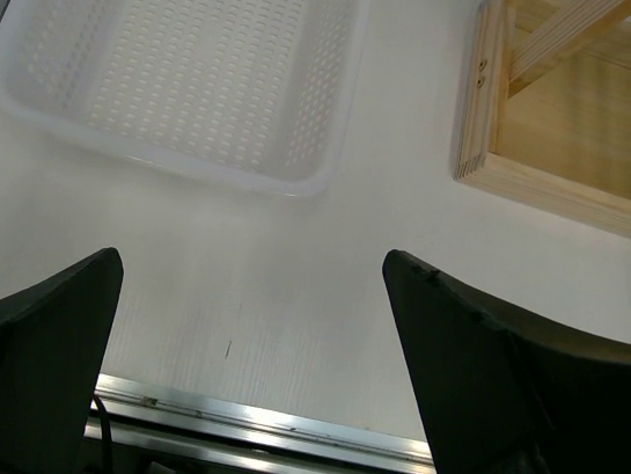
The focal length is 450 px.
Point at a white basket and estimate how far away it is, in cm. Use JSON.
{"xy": [186, 46], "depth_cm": 45.5}
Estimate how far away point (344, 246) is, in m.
0.43
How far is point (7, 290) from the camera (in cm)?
37.2
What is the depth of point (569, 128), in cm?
51.6
